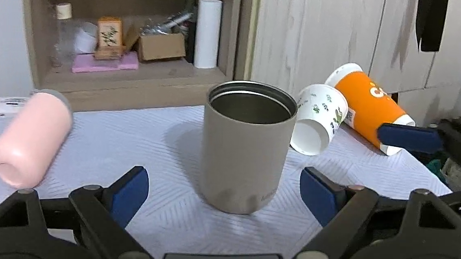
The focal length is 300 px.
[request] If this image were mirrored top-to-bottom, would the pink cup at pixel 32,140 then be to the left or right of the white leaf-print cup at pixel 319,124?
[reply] left
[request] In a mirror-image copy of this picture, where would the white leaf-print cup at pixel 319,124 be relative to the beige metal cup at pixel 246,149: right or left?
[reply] left
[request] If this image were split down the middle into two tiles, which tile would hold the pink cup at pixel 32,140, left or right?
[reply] left
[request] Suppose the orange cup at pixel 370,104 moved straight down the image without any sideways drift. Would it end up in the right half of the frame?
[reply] yes
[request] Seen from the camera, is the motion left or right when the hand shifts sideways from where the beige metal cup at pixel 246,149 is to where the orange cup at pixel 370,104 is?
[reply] right
